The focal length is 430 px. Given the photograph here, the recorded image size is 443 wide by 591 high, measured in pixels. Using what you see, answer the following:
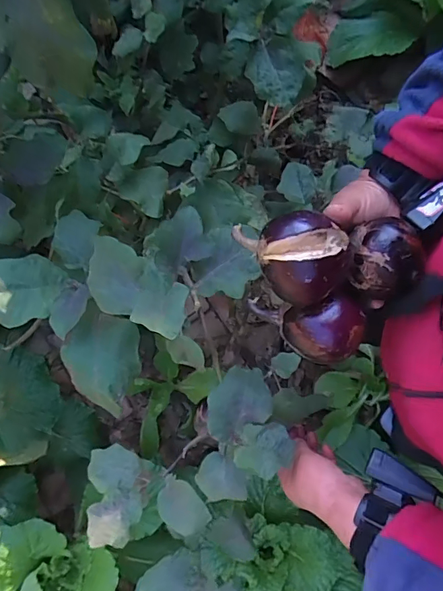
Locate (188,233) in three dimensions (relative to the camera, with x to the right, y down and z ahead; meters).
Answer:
(-0.036, -0.068, 0.483)

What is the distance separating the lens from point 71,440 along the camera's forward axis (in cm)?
113.6

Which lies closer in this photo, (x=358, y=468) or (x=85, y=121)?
(x=85, y=121)

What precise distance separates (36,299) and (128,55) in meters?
0.38

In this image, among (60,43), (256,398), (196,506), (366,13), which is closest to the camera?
(60,43)

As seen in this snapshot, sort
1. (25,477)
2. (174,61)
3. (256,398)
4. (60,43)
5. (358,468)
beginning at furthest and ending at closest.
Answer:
1. (358,468)
2. (25,477)
3. (174,61)
4. (256,398)
5. (60,43)

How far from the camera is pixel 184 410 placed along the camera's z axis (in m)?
1.28

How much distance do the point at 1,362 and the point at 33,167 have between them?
46.4cm

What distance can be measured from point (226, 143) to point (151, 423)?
72.6 cm

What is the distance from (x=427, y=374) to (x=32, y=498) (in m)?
1.01

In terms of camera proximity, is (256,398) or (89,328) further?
(89,328)

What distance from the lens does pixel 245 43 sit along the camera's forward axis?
70.3 cm

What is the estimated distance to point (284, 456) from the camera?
0.47 metres

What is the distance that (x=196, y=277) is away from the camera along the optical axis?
0.51 metres

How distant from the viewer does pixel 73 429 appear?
1.14m

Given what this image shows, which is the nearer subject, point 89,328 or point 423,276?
point 423,276

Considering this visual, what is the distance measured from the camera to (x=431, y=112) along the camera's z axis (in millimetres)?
365

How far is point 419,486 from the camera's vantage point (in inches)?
17.07

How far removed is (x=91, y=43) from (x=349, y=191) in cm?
27.4

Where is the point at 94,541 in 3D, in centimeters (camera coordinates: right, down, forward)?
(-17.5, 34.0, 60.0)

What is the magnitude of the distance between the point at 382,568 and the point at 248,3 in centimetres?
79.3

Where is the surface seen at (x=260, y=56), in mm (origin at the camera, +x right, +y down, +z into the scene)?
(61, -379, 690)

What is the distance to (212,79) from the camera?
3.650 feet
